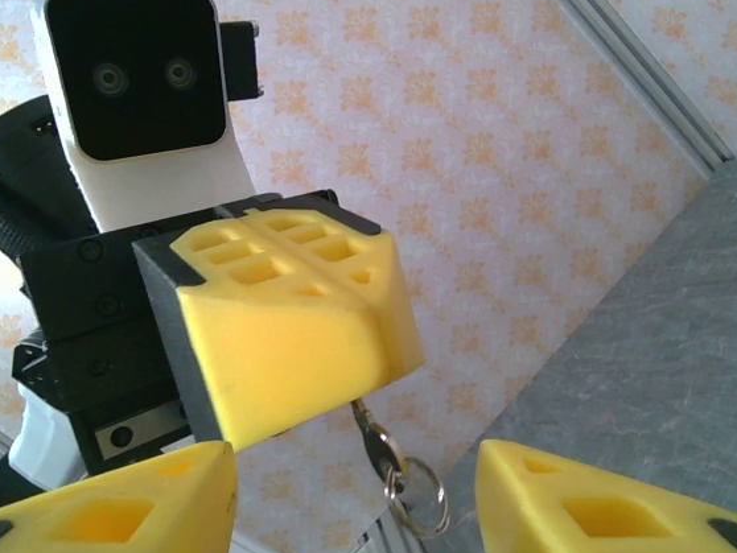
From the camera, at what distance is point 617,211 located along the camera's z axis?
2.676ft

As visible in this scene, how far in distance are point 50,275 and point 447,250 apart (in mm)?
677

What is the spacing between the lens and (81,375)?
0.134 m

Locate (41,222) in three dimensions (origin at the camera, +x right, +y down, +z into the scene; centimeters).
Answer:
(-12.6, -2.1, 19.4)

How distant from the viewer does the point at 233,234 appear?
0.124 meters

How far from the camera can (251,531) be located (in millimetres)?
764

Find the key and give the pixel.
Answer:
(366, 422)

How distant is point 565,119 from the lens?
0.785 m

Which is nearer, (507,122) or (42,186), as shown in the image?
(42,186)

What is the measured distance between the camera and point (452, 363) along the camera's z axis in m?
0.791

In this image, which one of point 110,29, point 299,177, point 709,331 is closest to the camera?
point 110,29

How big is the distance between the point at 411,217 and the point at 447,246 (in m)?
0.070

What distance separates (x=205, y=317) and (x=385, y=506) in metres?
0.786

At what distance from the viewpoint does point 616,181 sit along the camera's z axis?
0.810 metres

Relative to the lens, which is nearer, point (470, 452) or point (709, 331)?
point (709, 331)

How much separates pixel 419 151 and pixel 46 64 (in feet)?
2.157

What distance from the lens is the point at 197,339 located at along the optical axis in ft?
0.318

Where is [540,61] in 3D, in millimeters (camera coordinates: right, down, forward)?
(257, -321, 769)
